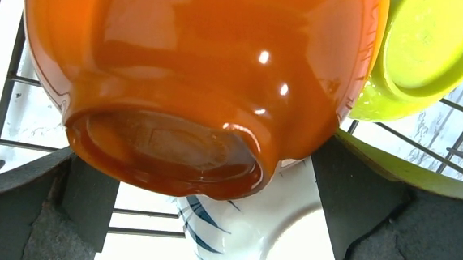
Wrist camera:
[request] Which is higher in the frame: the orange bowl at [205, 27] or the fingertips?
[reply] The orange bowl at [205, 27] is higher in the frame.
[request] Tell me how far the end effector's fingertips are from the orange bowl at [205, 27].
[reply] 8.3 centimetres in a straight line.
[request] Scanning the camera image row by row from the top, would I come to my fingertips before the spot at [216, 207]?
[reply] Yes.
